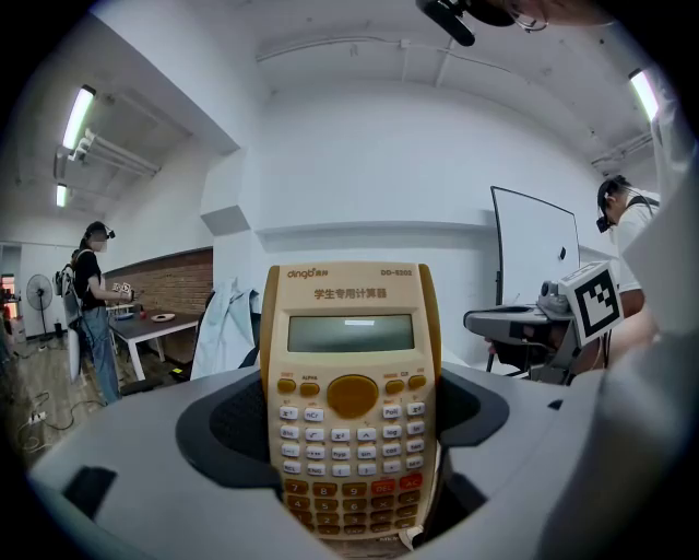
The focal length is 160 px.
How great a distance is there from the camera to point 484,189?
0.98m

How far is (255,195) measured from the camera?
1091mm

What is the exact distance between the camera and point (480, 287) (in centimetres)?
115.3

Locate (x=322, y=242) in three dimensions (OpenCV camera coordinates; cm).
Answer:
(-21.2, -28.4, 124.0)

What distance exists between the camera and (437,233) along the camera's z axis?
117.9 cm

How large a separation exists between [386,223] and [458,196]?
587 mm

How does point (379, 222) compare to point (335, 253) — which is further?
point (335, 253)

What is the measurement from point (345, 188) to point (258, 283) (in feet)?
3.12

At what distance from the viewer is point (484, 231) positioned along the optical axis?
1.11 meters

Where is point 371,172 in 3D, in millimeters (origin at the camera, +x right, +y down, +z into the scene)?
(153, -758, 1044)

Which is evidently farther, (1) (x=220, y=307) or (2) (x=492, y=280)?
(2) (x=492, y=280)

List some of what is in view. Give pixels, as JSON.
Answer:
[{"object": "calculator", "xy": [350, 410]}]

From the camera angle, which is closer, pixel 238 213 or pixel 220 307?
pixel 220 307

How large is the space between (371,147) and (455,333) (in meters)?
1.60

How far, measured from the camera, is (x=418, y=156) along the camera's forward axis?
3.340 feet

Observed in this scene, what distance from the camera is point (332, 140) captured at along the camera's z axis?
42.01 inches

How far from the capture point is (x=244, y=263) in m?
1.08

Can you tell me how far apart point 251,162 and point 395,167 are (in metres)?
1.10
